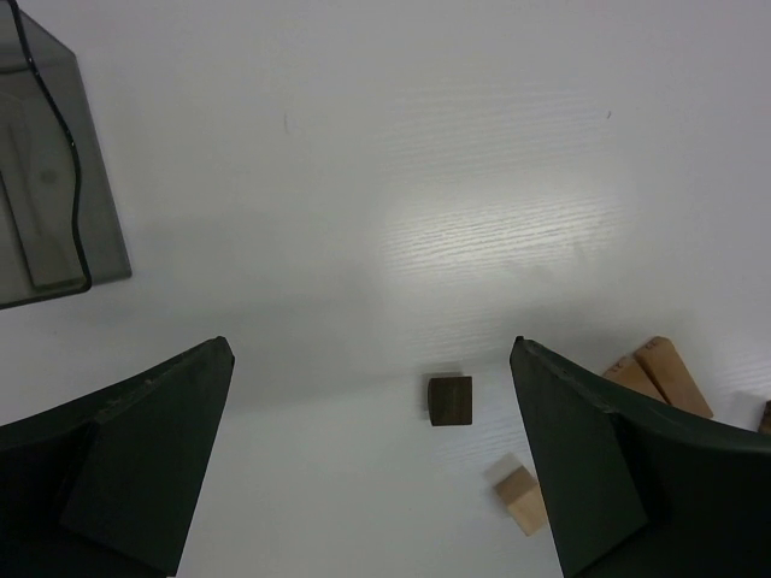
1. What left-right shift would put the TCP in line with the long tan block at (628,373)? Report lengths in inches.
right by 7.4
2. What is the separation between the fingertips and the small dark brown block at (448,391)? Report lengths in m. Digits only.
0.200
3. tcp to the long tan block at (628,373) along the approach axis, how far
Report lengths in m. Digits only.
0.096
